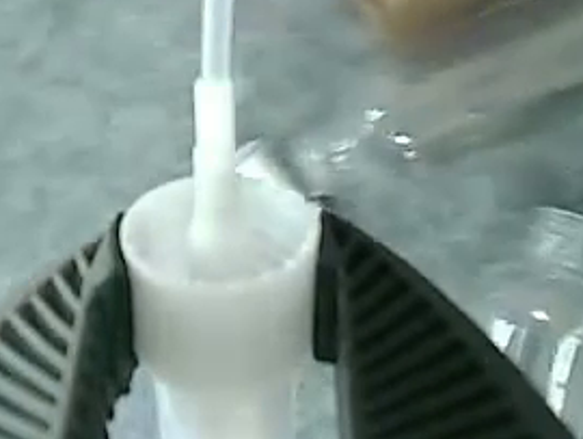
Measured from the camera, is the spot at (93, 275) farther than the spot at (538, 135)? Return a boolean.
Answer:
False
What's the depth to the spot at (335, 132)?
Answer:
Approx. 11.3 inches
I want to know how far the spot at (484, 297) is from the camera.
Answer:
Approx. 11.1 inches
